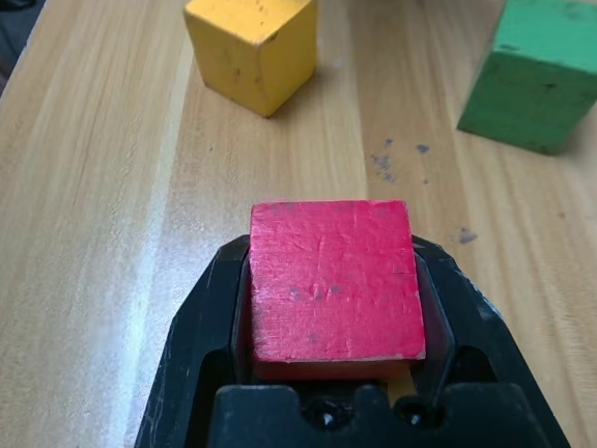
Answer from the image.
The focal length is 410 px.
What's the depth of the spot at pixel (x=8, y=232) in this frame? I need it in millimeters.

158 millimeters

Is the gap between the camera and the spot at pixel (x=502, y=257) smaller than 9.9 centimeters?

no

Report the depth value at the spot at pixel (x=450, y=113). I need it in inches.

7.4 inches

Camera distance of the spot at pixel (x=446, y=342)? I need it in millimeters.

86 millimeters

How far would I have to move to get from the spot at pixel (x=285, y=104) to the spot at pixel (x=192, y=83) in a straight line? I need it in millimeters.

49 millimeters

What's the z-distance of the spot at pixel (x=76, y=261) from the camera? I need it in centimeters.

15.1 centimeters

